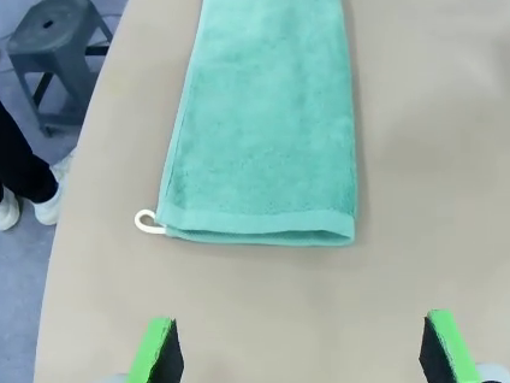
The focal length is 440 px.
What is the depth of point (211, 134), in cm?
40.8
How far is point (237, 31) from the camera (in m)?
0.472
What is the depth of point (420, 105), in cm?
43.5
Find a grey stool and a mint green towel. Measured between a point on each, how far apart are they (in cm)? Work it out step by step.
Grey stool: at (49, 43), depth ~ 109.9 cm
Mint green towel: at (260, 170), depth ~ 38.7 cm
Offset in the image plane ~ 84.9 cm
Depth offset = 109.9 - 38.7 = 71.2 cm
Total distance = sqrt(offset in the image plane**2 + depth offset**2) = sqrt(84.9**2 + 71.2**2) = 110.8 cm
